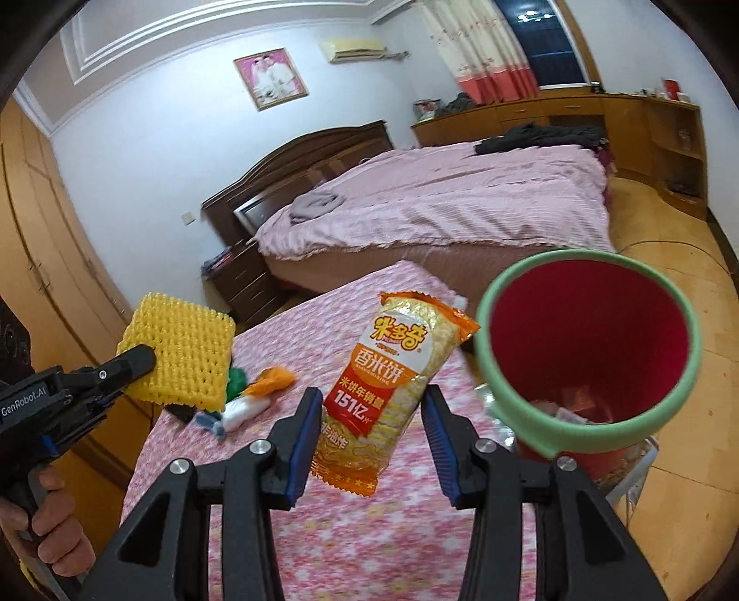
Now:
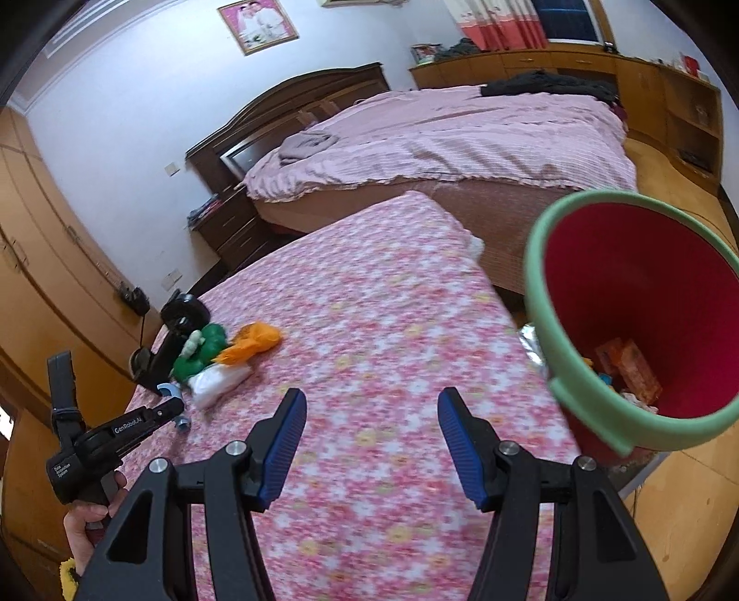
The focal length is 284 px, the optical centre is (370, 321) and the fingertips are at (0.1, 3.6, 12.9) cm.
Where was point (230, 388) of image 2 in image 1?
[252, 416]
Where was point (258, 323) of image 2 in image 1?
[277, 368]
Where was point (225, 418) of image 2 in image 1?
[248, 438]
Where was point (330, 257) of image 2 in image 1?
[334, 318]
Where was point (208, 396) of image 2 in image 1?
[233, 421]
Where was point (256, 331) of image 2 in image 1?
[275, 373]
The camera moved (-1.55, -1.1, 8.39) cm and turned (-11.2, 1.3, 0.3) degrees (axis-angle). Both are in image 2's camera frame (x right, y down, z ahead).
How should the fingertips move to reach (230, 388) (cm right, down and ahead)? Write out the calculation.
In image 1: (252, 416)
Lens distortion: too large to triangulate
Estimated depth ≈ 25.5 cm
Right of the camera ≈ -14.1 cm
Down from the camera ≈ 6.7 cm
Offset = (right, down, depth) − fingertips = (-14.1, 6.7, 25.5) − (0.1, 3.6, 12.9) = (-14.2, 3.1, 12.6) cm
Would the fingertips close on that exact spot? no
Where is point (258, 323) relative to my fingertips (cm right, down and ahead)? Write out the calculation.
In image 1: (277, 368)
Lens distortion: too large to triangulate
Estimated depth ≈ 27.8 cm
Right of the camera ≈ -11.5 cm
Down from the camera ≈ 0.2 cm
Offset = (right, down, depth) − fingertips = (-11.5, 0.2, 27.8) − (0.1, 3.6, 12.9) = (-11.6, -3.4, 14.9) cm
Would the fingertips close on that exact spot? no
